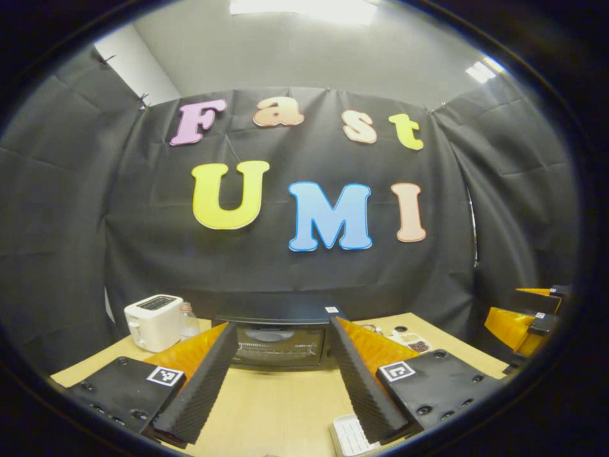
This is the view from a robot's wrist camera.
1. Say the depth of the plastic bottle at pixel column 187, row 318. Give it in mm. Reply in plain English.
The plastic bottle at pixel column 187, row 318 appears at a camera distance of 425mm.
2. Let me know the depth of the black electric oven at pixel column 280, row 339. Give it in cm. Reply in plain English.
The estimated depth of the black electric oven at pixel column 280, row 339 from the camera is 43.2cm.
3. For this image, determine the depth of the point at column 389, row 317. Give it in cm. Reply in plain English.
Seen from the camera, the point at column 389, row 317 lies at a depth of 81.9cm.
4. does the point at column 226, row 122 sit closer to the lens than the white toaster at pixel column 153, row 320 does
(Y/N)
N.
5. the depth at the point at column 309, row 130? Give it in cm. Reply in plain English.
Along the camera's viewing axis, the point at column 309, row 130 is 90.7cm out.
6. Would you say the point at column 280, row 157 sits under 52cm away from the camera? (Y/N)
N.
